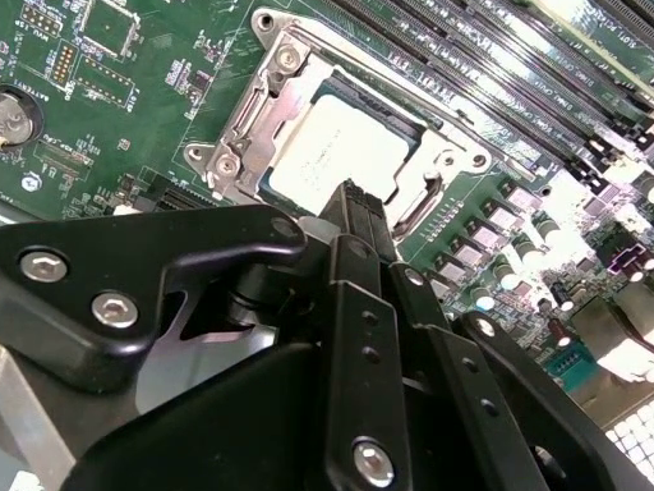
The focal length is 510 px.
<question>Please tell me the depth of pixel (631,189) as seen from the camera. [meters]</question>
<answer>0.203</answer>
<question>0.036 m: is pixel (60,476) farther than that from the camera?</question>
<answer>yes</answer>
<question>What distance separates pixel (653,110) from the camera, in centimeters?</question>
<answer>17.0</answer>
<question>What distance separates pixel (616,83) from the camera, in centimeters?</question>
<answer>17.7</answer>
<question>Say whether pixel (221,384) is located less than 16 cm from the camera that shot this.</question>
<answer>yes</answer>
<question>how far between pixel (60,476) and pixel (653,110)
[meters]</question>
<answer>0.193</answer>
